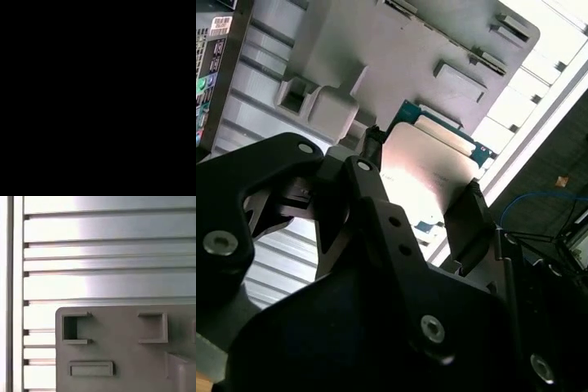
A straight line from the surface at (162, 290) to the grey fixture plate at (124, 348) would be 3.6 in long.
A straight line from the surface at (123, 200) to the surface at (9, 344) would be 9.5 in long.
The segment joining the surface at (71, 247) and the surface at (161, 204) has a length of 5.2 in.
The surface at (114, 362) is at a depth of 14.7 in.
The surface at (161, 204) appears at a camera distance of 15.5 in.
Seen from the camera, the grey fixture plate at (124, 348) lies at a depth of 14.8 in.
